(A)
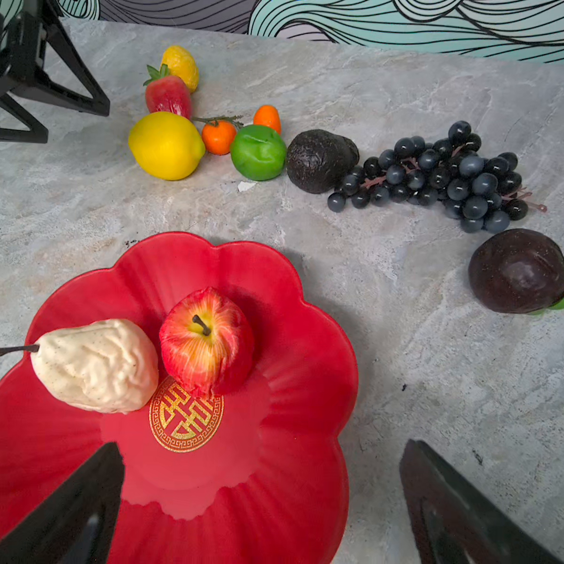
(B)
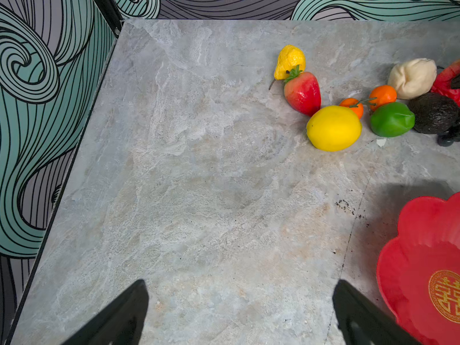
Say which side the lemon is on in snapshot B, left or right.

right

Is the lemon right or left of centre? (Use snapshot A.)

left

